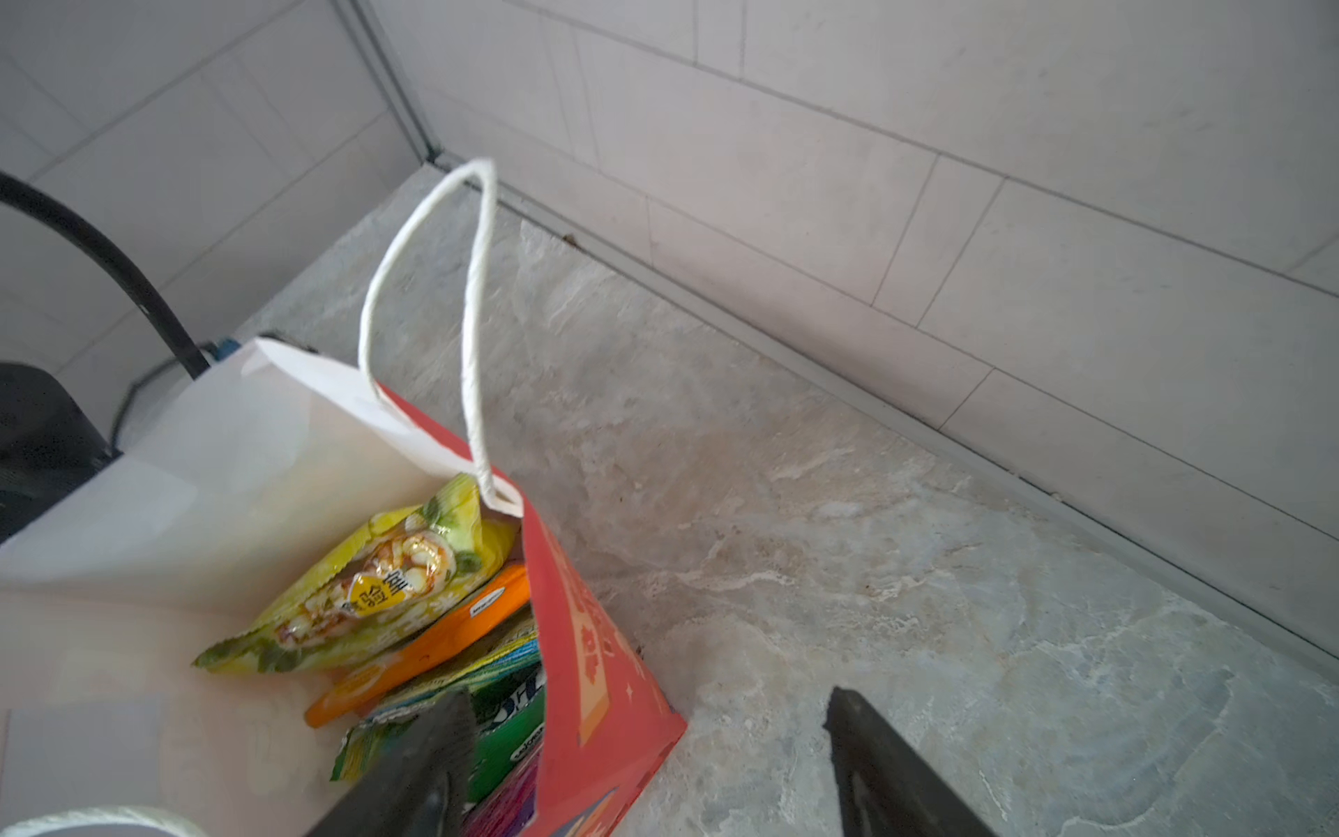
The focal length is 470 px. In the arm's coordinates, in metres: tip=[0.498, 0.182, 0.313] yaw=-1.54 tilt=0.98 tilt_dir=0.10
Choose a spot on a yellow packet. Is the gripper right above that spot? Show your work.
Yellow packet: pixel (420, 556)
Going straight down, the gripper lands at: (693, 723)
Gap right in the image: about -0.143 m
Gap up in the image: about 0.074 m
Image right, in the arm's axes = (cos(yaw), sin(yaw)) = (cos(-1.54), sin(-1.54)) = (0.031, -1.000)
Image up, in the arm's axes = (-sin(yaw), cos(yaw)) = (1.000, 0.031)
Move = gap right * image right + gap up * image up = -0.143 * (0.031, -1.000) + 0.074 * (1.000, 0.031) = (0.070, 0.145) m
New position = tip + move = (0.498, 0.182) + (0.070, 0.145) = (0.568, 0.327) m
Distance to move = sqrt(0.070^2 + 0.145^2) = 0.161 m
Lined up (within 0.02 m)? 0.161 >= 0.02, so no
